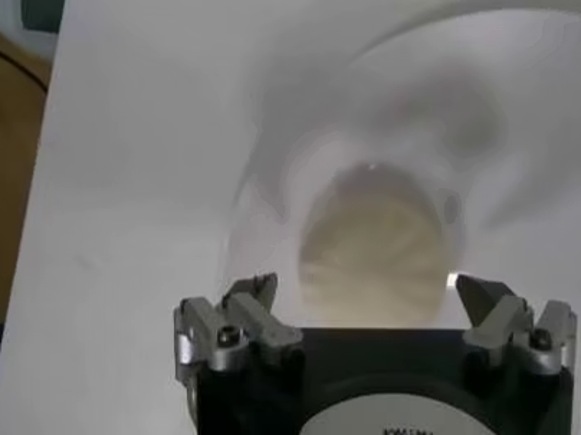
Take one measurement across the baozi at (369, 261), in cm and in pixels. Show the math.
True size ≈ 8.2 cm
Edges: (301, 261), (446, 261)
Apparent size = 446 − 301 = 145 px
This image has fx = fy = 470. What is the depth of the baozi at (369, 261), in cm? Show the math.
Distance = focal length × true size ÷ apparent size = 470 × 8.2 ÷ 145 = 26.6 cm
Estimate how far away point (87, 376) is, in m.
0.29
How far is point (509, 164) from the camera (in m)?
0.26
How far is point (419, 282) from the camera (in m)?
0.26
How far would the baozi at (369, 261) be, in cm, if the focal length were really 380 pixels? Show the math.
Distance = focal length × true size ÷ apparent size = 380 × 8.2 ÷ 145 = 21.5 cm
